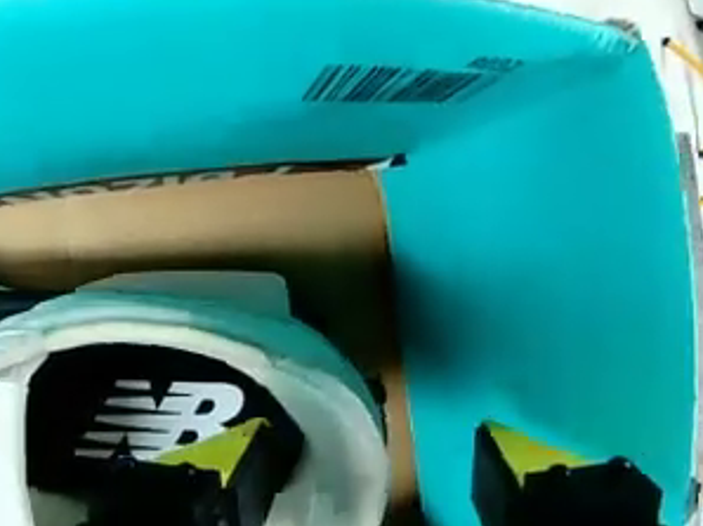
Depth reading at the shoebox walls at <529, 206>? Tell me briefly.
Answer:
The depth of the shoebox walls at <529, 206> is 13.0 centimeters.
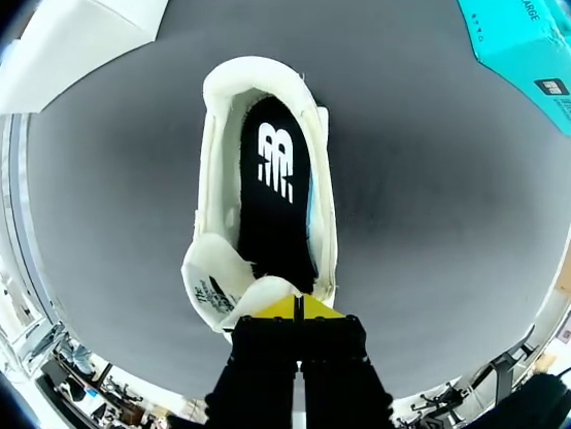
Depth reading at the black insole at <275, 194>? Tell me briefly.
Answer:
The depth of the black insole at <275, 194> is 16.5 centimeters.
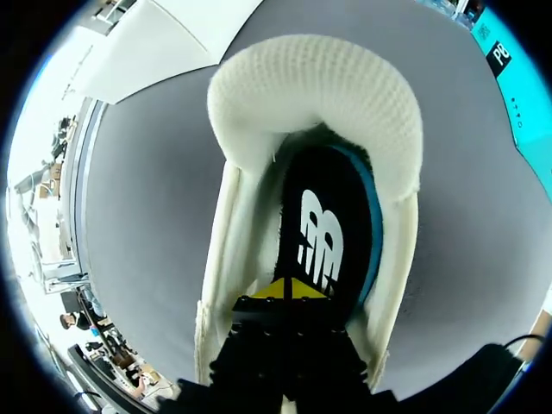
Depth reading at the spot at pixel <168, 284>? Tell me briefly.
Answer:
The depth of the spot at pixel <168, 284> is 18.0 centimeters.
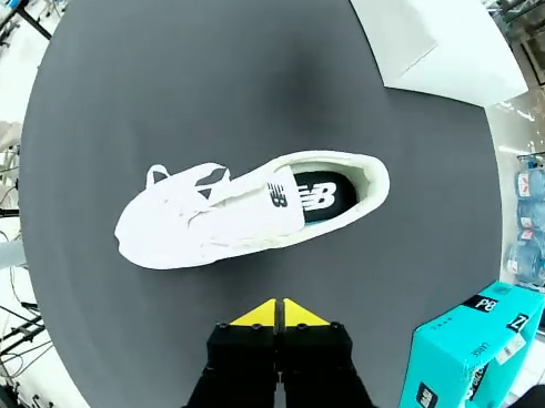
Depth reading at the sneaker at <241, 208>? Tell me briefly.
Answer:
The depth of the sneaker at <241, 208> is 19.1 centimeters.
